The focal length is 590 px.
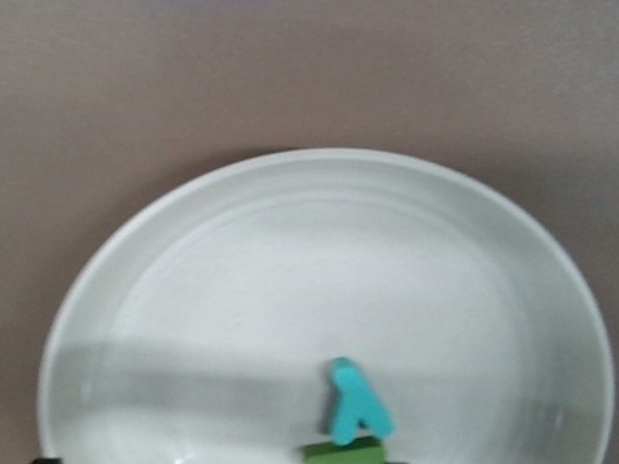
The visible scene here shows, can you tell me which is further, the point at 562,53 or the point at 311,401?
the point at 311,401

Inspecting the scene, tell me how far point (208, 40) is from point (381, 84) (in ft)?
0.191

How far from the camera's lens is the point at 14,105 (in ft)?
0.628

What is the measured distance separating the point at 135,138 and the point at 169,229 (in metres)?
0.035

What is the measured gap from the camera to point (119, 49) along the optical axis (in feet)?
0.622

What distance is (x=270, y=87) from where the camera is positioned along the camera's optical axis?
19.6cm

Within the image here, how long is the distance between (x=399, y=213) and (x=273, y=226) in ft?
0.138

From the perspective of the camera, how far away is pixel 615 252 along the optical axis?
21.8cm

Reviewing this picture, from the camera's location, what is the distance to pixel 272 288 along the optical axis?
20.8 centimetres

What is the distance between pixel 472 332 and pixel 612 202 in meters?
0.066

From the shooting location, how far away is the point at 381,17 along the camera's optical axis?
0.634 ft

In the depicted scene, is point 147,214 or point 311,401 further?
point 311,401

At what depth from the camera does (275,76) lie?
0.195 metres

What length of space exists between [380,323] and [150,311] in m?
0.082

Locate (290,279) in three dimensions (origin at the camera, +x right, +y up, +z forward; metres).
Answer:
(-0.007, -0.017, 0.208)

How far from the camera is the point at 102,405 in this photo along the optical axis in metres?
0.207

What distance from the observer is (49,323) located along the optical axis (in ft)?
0.692

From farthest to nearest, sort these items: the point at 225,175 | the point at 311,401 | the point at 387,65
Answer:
the point at 311,401 > the point at 387,65 > the point at 225,175

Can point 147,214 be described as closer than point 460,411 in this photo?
Yes

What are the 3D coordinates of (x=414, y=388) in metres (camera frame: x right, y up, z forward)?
(0.040, -0.059, 0.222)

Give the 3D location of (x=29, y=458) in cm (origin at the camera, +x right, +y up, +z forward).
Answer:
(-11.3, -9.2, 22.4)

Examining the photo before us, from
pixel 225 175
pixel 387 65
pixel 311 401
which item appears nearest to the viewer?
pixel 225 175

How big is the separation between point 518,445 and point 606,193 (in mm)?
98
